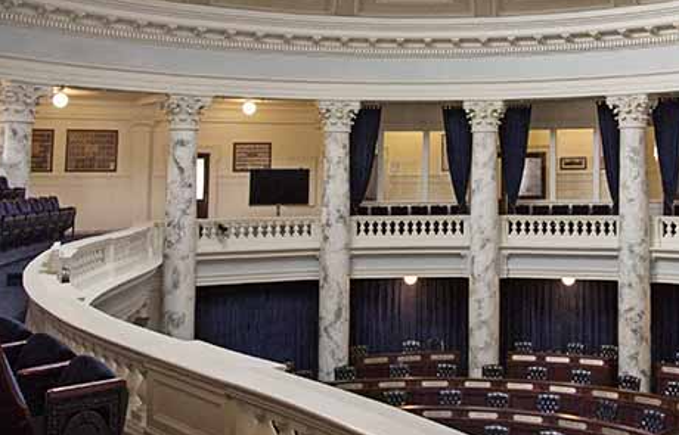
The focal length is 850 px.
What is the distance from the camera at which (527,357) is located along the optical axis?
16.8 metres

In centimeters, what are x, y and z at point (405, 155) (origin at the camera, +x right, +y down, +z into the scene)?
(173, -161, 2190)

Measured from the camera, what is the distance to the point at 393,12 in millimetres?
17374

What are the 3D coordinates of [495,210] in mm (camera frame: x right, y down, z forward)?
(3219, -145, 17265)

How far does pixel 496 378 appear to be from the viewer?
16.2 m

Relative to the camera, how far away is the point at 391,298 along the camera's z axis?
19362 mm

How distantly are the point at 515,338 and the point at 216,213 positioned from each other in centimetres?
914

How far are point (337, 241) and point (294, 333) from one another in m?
2.76

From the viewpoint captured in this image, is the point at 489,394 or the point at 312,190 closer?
the point at 489,394

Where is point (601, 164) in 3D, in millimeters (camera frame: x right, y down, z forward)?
(6174, -1226, 19253)

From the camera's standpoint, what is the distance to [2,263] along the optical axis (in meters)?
11.1

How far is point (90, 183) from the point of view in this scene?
23692mm

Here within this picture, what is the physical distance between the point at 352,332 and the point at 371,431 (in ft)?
52.8

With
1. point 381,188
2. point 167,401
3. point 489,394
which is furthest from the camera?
point 381,188

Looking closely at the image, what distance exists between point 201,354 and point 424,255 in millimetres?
13224

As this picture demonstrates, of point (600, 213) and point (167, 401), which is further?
point (600, 213)

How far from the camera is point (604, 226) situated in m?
16.6

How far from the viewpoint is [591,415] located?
13.9m

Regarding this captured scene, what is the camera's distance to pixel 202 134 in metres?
23.9

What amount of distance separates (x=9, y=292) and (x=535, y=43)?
427 inches

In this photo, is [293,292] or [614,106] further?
[293,292]

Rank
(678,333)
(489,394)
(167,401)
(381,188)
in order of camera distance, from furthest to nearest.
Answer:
(381,188) > (678,333) > (489,394) > (167,401)

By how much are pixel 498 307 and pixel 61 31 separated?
966 centimetres
